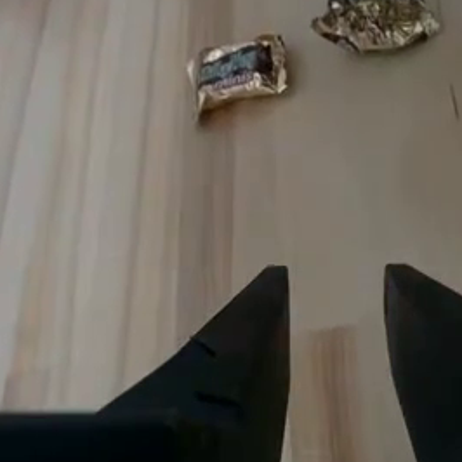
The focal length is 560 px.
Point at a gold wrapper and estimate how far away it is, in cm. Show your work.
Location: (376, 21)
Edges: (316, 18), (428, 9)
Size in the image = sqrt((428 - 316)**2 + (18 - 9)**2) = 112 px
Physical size ~ 4.3 cm
Depth = focal length * physical size / size in the image = 560 * 4.3 / 112 = 21.5 cm
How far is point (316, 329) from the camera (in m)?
0.189
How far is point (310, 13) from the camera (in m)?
0.254
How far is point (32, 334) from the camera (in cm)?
25.1
